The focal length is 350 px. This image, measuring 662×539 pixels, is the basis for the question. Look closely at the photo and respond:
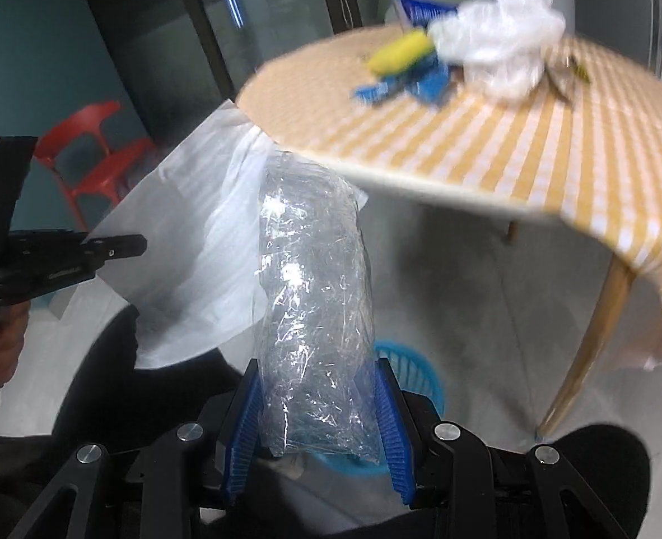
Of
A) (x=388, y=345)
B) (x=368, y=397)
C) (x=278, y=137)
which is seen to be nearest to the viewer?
(x=368, y=397)

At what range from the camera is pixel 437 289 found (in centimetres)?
102.4

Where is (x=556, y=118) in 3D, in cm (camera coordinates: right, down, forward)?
(20.6, -14.0, 24.3)

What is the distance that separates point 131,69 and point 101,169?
1.17 m

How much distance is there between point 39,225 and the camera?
1.24m

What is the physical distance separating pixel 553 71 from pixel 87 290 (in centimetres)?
186.9

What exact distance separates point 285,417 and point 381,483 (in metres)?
0.74

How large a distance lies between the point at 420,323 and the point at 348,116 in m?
0.76

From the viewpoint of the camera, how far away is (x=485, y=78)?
0.26 metres

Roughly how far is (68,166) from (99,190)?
56.6 cm

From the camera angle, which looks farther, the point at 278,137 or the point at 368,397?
the point at 278,137

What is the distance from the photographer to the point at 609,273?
0.36m

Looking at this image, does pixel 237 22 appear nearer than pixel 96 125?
No

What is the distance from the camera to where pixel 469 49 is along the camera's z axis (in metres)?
0.26

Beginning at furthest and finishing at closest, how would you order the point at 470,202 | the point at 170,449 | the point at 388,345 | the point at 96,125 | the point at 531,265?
the point at 96,125
the point at 531,265
the point at 388,345
the point at 470,202
the point at 170,449

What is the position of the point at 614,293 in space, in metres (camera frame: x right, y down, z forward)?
(0.387, 0.026, 0.351)

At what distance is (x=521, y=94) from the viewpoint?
0.24 meters

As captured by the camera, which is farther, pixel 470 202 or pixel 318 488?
pixel 318 488

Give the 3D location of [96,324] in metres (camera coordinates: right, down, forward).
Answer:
(-1.016, 0.228, 1.230)

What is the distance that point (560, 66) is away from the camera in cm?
23.8

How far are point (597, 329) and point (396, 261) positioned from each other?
0.77m

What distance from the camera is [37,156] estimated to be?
1.10m

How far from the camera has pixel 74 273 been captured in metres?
0.18
